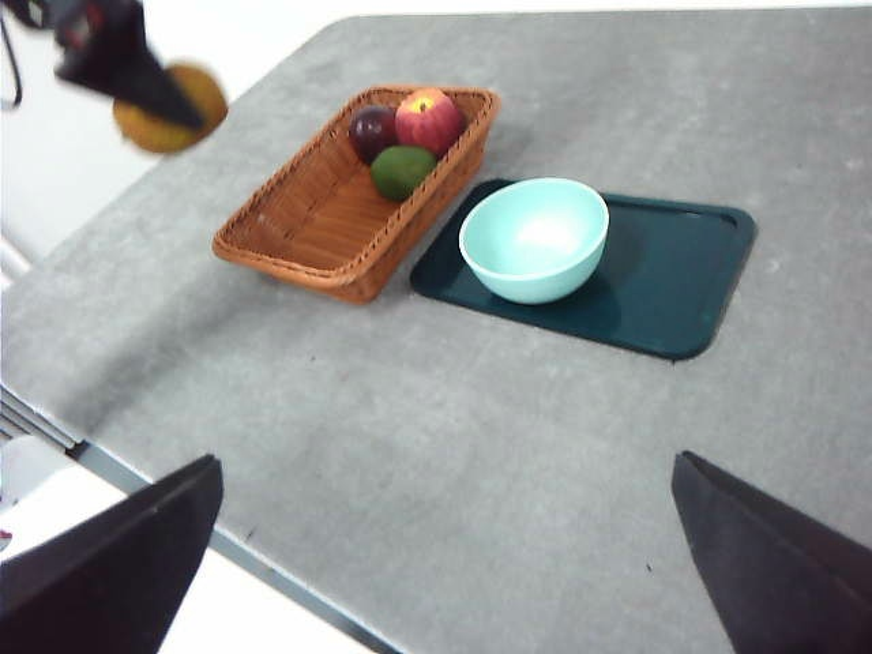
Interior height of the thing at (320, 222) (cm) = 5.5
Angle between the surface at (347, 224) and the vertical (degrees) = 89
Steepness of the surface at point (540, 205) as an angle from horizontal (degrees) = 62
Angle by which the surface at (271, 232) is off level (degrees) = 75
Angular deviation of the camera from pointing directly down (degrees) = 44
